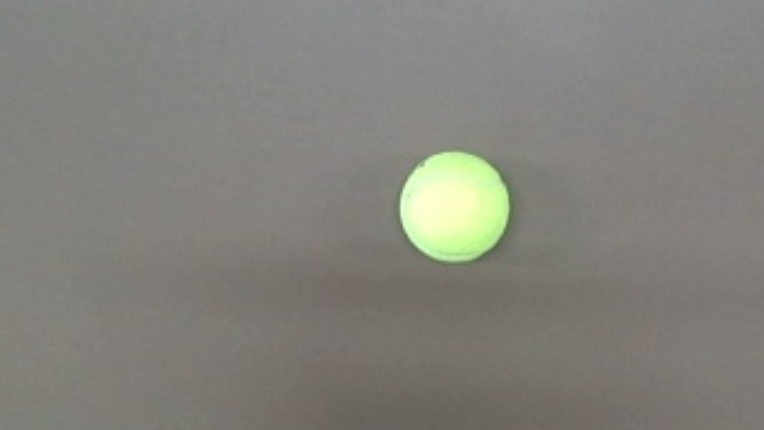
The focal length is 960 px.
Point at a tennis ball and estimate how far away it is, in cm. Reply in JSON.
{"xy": [458, 197], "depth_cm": 55.5}
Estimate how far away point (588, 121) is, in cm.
58.4
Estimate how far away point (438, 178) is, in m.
0.56
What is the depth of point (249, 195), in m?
0.60
